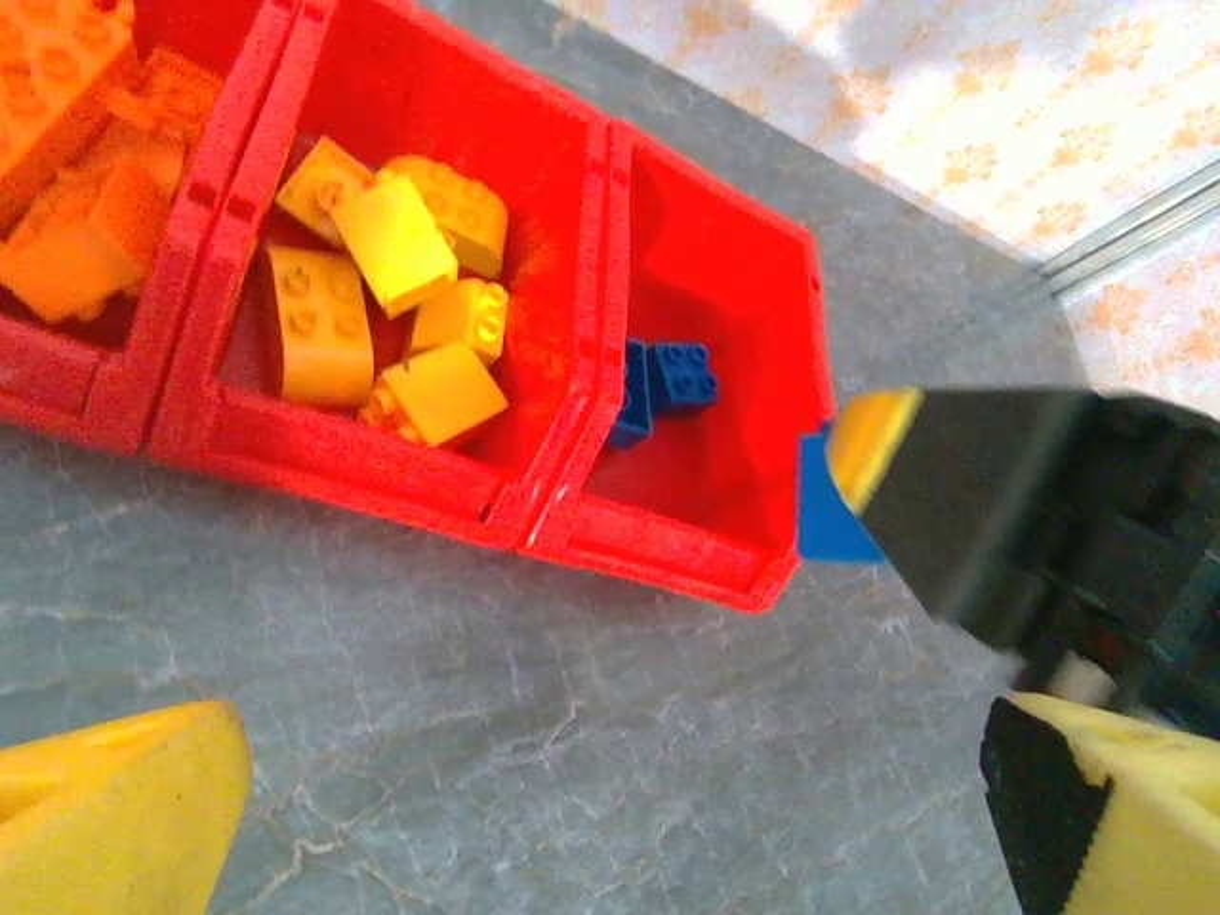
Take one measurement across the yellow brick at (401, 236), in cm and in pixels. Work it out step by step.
Real size ≈ 3.2 cm
Edge pixels: (356, 262), (434, 218)
Apparent size = √((434 − 356)² + (262 − 218)²) = 90 px
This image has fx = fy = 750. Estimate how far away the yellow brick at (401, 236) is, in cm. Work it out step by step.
Distance from the camera = focal length × real size ÷ apparent size = 750 × 3.2 ÷ 90 = 26.7 cm
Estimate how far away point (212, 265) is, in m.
0.197
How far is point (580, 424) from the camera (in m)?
0.252
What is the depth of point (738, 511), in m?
0.344
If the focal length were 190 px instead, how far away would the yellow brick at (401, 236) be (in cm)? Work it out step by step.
Distance from the camera = focal length × real size ÷ apparent size = 190 × 3.2 ÷ 90 = 6.8 cm
